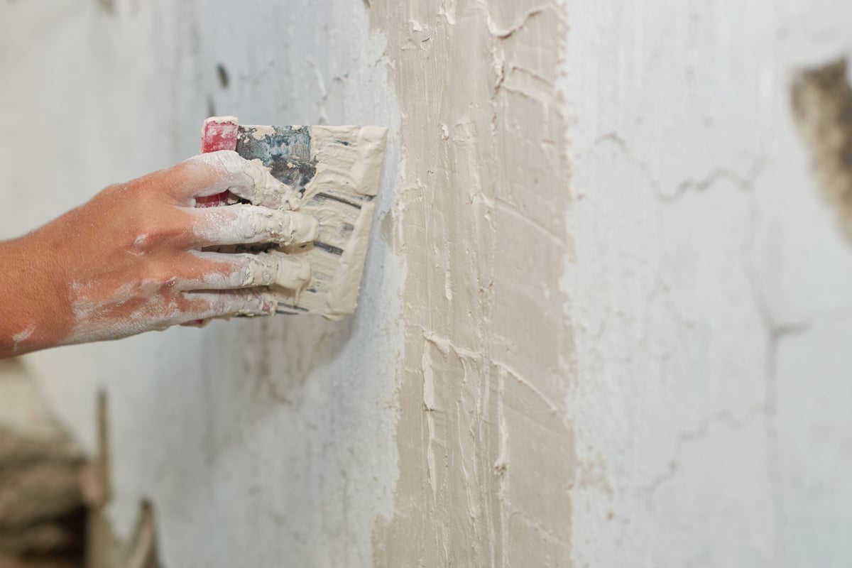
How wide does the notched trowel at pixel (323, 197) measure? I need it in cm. 11.6 cm wide.
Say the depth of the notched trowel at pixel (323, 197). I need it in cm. The depth is 67.9 cm.
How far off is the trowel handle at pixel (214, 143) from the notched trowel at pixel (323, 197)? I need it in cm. That's roughly 7.0 cm.
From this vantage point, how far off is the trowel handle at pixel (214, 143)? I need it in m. Approximately 0.666 m.
